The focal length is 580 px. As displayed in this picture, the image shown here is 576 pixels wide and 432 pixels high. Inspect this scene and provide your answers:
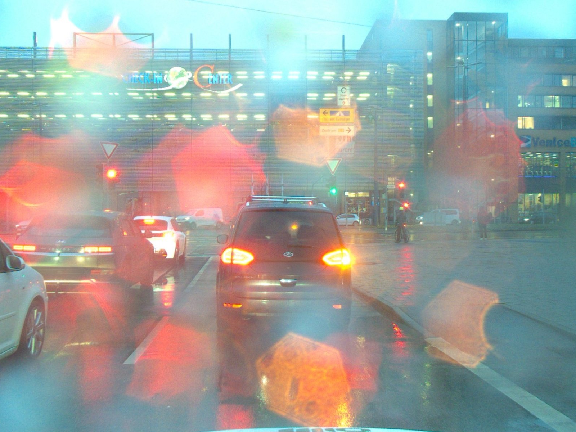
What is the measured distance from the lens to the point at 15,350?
18.7ft

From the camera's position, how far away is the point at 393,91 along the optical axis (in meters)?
26.3

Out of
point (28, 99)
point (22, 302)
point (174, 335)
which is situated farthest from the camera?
point (28, 99)

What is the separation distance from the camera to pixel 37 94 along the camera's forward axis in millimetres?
79970

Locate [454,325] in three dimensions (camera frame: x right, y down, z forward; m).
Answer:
(2.37, 1.49, 8.26)

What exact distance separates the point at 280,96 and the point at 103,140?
8.08 meters

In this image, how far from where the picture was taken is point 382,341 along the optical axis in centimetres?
709

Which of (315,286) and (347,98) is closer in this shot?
(315,286)

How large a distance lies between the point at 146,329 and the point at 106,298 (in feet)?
6.10

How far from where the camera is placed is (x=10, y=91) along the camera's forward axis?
79863mm

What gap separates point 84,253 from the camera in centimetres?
942

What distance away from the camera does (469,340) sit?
7486mm

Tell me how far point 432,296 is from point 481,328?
2.63m

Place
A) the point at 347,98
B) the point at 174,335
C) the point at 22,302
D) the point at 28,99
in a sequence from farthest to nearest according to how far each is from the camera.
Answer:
the point at 28,99, the point at 347,98, the point at 174,335, the point at 22,302

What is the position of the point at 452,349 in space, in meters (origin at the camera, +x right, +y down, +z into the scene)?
(1.98, 1.53, 6.98)

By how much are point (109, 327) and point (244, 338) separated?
11.0 ft

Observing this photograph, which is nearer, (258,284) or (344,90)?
(258,284)

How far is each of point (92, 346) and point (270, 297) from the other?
12.4ft

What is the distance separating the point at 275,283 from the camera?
7.10m

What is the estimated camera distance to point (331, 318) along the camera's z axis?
23.5 feet

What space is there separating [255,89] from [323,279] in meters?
20.5

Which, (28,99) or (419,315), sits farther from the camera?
(28,99)

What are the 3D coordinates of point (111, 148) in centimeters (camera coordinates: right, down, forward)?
(-766, -278, 2528)
